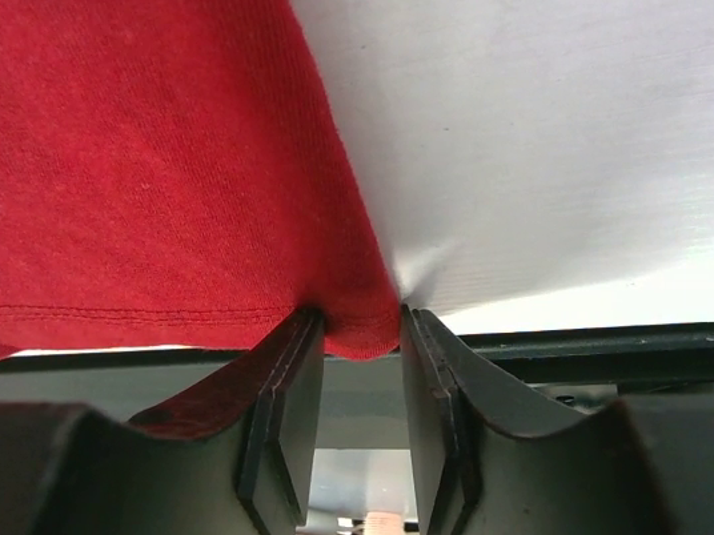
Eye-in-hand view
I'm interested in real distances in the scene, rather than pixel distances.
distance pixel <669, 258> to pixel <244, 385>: 9.5 centimeters
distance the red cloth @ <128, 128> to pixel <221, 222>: 2.7 centimeters
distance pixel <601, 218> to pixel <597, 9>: 4.9 centimeters
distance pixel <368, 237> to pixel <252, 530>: 6.1 centimeters
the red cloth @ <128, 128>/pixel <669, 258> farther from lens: pixel <669, 258>
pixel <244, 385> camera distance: 8.8 centimeters
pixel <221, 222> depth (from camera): 10.8 centimeters
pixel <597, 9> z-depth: 6.7 centimeters
